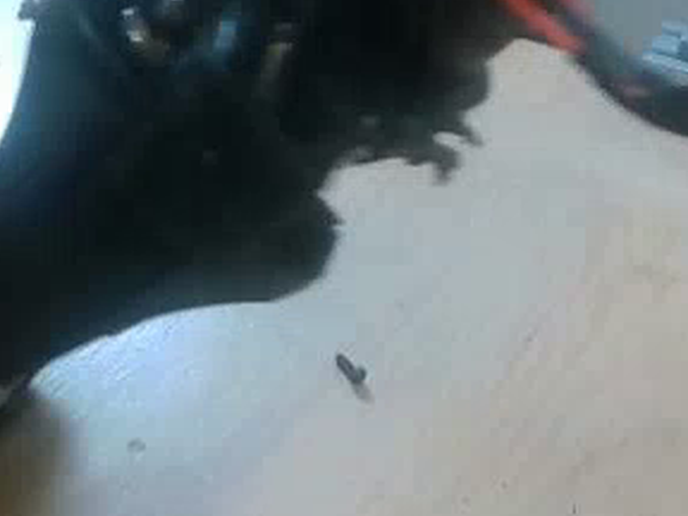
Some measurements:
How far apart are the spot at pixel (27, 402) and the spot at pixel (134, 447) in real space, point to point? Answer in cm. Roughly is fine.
Straight line: 4 cm.
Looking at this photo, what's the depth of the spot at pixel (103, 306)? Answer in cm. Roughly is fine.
About 26 cm.
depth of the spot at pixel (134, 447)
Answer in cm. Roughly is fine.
Somewhere near 43 cm.
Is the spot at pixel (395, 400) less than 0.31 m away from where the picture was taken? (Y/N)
N
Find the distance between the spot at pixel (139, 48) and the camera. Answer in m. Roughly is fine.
0.24 m or so.
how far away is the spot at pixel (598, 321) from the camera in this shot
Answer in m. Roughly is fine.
I'd estimate 0.51 m.
